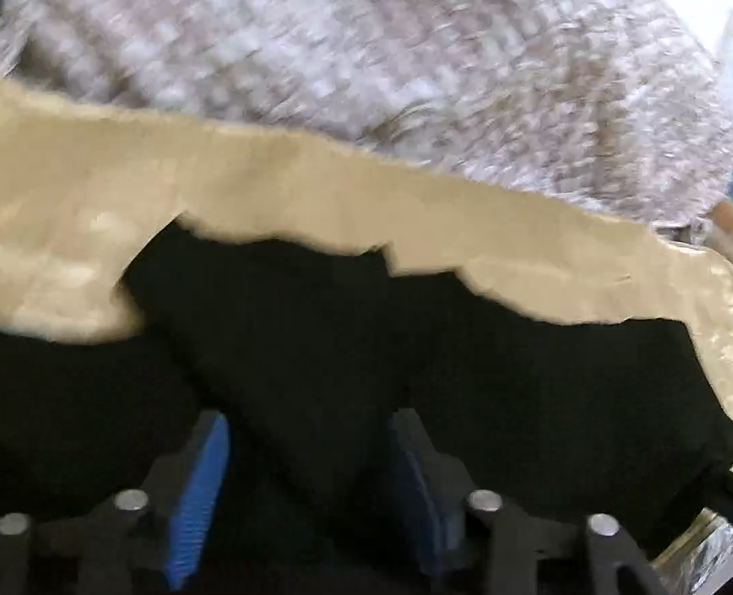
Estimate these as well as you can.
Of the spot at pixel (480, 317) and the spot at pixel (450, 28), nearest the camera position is the spot at pixel (480, 317).
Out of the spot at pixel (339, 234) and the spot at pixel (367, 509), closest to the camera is the spot at pixel (367, 509).
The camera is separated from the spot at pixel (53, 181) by two hundred forty-six millimetres.
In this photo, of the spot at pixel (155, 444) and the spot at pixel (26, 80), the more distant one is the spot at pixel (26, 80).
